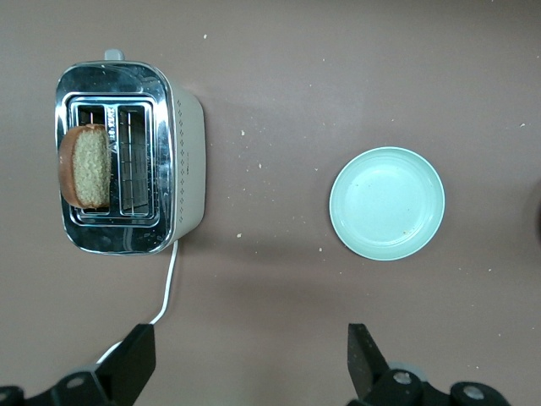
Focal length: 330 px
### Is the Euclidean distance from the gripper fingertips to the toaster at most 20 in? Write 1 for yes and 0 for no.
1

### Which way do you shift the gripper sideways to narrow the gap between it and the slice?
left

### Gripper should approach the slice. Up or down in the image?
up

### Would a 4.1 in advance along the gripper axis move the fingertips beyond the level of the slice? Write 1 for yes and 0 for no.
0

